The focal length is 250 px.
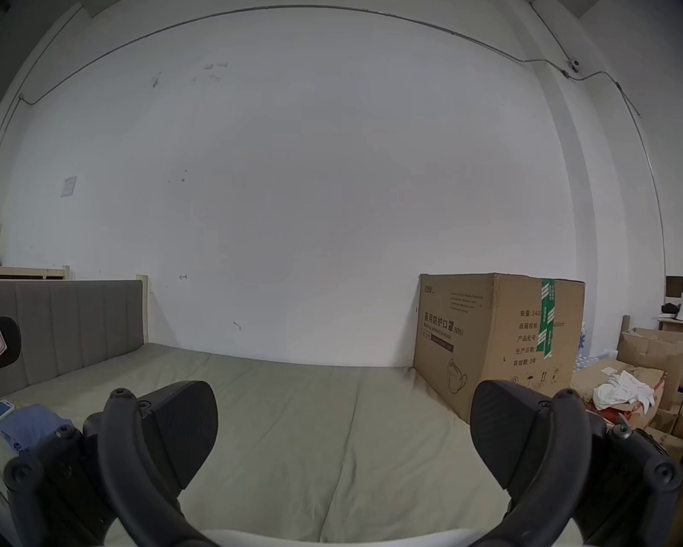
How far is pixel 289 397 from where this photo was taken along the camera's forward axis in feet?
2.614

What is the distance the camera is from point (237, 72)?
46.40 inches

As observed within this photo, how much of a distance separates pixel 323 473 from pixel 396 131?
1554 millimetres

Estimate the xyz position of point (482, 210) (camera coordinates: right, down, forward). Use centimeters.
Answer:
(83.8, -37.5, 127.3)

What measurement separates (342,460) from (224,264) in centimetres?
103.7

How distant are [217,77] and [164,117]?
452 millimetres

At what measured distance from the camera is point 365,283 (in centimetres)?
122.3

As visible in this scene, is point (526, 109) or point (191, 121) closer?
point (191, 121)

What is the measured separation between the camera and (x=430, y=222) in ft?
4.097

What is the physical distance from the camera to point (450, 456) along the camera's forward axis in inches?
18.85

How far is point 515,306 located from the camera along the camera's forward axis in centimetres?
63.7

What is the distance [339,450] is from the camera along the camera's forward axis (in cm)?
52.3

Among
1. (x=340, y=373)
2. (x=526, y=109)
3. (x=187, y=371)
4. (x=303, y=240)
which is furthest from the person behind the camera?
(x=526, y=109)

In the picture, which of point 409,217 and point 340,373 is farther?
point 409,217

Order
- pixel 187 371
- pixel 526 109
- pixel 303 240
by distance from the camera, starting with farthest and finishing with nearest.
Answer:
pixel 526 109
pixel 303 240
pixel 187 371

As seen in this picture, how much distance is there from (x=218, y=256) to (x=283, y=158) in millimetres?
623

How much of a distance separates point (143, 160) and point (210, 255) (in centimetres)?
86.4

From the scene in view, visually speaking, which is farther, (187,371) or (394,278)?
(394,278)

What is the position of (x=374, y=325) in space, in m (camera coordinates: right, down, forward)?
(0.166, 0.263, 1.222)

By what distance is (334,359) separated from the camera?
1196 mm

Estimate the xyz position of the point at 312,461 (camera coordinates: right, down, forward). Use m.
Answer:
(-0.068, 0.447, 0.471)

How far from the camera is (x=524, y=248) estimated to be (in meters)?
1.297

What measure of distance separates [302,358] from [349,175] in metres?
0.976
